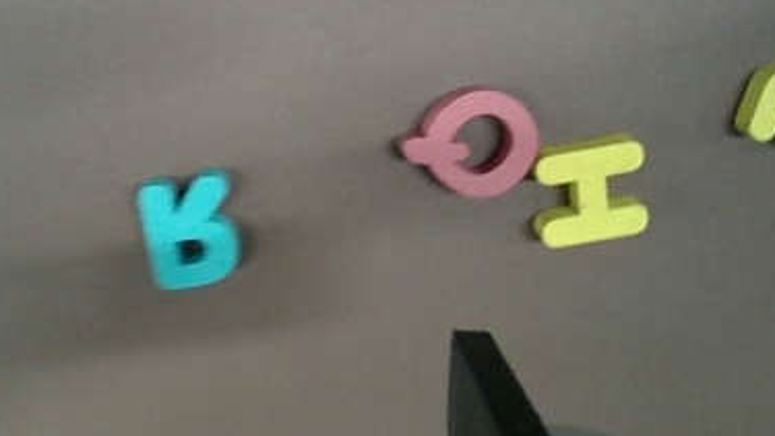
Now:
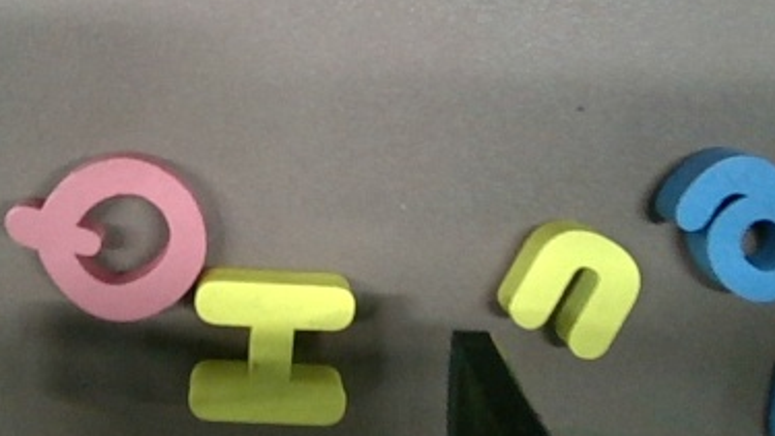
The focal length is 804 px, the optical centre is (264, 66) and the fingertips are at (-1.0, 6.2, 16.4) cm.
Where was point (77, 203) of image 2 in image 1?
[447, 129]
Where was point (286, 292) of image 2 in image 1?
[595, 153]
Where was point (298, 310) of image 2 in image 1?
[606, 163]
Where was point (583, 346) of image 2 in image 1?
out of view
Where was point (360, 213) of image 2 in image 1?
[632, 89]
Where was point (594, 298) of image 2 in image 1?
out of view
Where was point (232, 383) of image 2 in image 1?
[569, 220]
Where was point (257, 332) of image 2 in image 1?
[581, 183]
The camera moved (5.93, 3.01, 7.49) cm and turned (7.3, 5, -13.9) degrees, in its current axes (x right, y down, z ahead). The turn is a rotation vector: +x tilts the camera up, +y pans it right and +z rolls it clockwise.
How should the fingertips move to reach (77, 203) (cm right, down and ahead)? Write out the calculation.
Same point in image 1: (447, 129)
Lens distortion: small
Without the rotation = (447, 129) rotated by (-7.3, -5, 13.9) degrees = (345, 265)
Disparity in x = 345 - 77 = 268 px
Pixels from centre = 345 - 264 = 81 px
Depth = (focal length * move right - pixels from centre * move ahead) / disparity = (804 * 5.93 - 81 * 7.49) / 268 = (4767.72 - 606.69) / 268 = 4161.03 / 268 = 15.5 cm
Right of the camera = (x - centre x) * depth / focal length = (77 - 264) * 15.5 / 804 = -3.6 cm
Down from the camera = (y - centre y) * depth / focal length = (203 - 66) * 15.5 / 804 = 2.6 cm
From the fingertips = (right, down, depth) - fingertips = (-3.6, 2.6, 15.5) - (-1.0, 6.2, 16.4) = (-2.6, -3.6, -0.9) cm
Would the fingertips close on that exact spot? no
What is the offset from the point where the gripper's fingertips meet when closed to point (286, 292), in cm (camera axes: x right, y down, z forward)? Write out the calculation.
Same point in image 1: (595, 153)
Lens distortion: small
Without the rotation = (595, 153) rotated by (-7.3, -5, 13.9) degrees = (482, 323)
Disparity in x = 482 - 286 = 196 px
Pixels from centre = 482 - 264 = 218 px
Depth = (focal length * move right - pixels from centre * move ahead) / disparity = (804 * 5.93 - 218 * 7.49) / 196 = (4767.72 - 1632.82) / 196 = 3134.9 / 196 = 16.0 cm
Right of the camera = (x - centre x) * depth / focal length = (286 - 264) * 16.0 / 804 = 0.4 cm
Down from the camera = (y - centre y) * depth / focal length = (292 - 66) * 16.0 / 804 = 4.5 cm
From the fingertips = (right, down, depth) - fingertips = (0.4, 4.5, 16.0) - (-1.0, 6.2, 16.4) = (1.4, -1.7, -0.4) cm
Would the fingertips close on that exact spot? maybe
